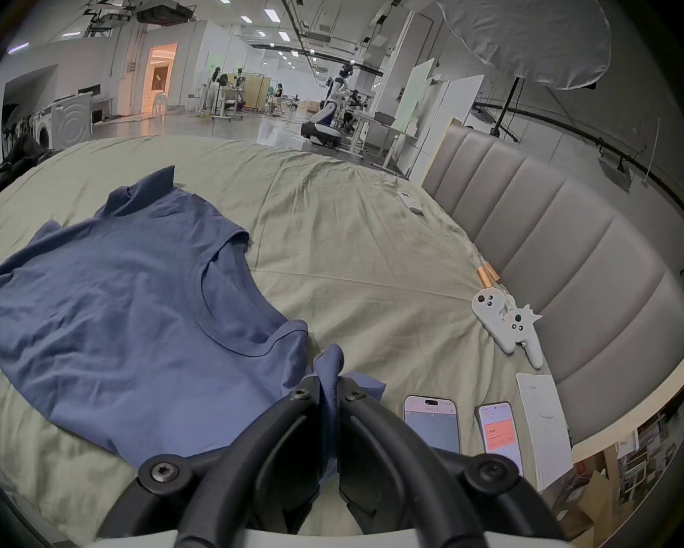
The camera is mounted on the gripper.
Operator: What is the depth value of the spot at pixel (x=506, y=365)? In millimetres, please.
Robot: 303
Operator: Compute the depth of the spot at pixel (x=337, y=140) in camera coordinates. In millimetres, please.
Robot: 3433
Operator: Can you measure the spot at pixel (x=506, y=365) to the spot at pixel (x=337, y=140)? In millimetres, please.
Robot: 3969
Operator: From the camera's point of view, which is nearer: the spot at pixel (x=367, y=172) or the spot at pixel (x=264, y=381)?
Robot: spot at pixel (x=264, y=381)
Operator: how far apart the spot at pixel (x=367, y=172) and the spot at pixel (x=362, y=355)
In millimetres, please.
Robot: 818
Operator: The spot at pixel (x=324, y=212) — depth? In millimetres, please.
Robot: 466
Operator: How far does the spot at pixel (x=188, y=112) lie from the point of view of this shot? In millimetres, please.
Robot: 4061
